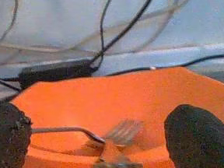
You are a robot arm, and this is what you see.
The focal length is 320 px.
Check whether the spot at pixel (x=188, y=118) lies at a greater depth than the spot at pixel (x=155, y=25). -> no
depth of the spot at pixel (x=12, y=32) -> approx. 59.1 cm
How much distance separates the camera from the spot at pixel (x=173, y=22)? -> approx. 57.4 cm
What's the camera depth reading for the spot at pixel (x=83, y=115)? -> approx. 30.2 cm
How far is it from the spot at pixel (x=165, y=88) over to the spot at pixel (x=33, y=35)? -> approx. 35.4 cm
